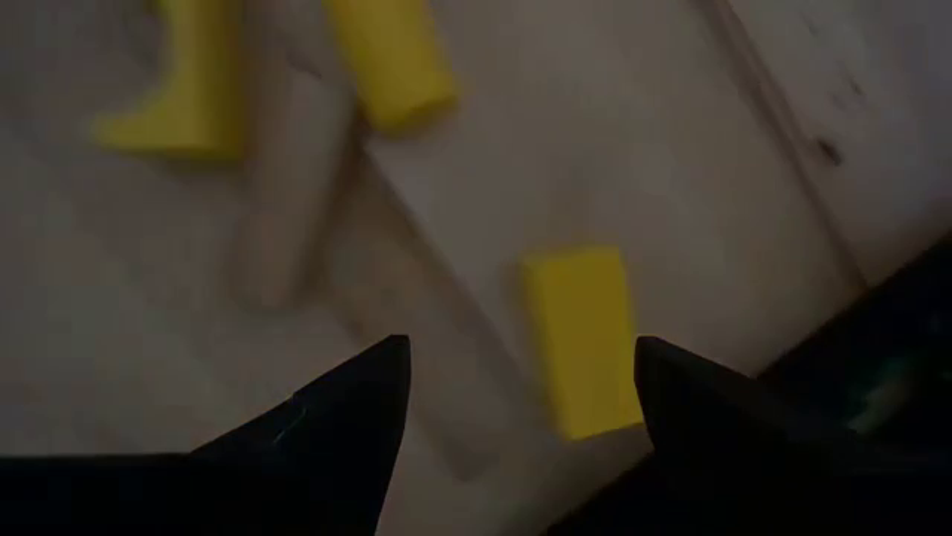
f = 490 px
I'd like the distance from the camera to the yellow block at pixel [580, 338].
15.3 centimetres

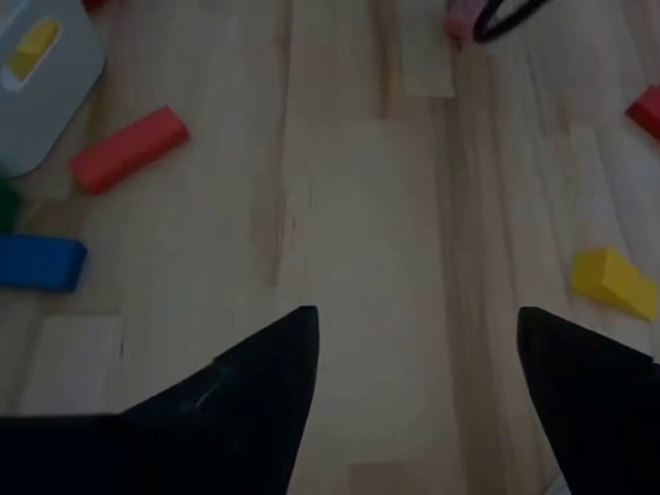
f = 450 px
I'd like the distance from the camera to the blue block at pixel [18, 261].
25.8 centimetres

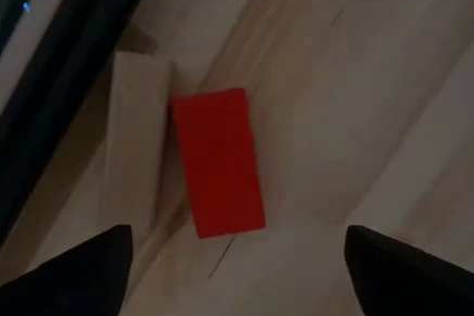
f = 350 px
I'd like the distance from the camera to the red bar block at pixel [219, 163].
14.5 centimetres

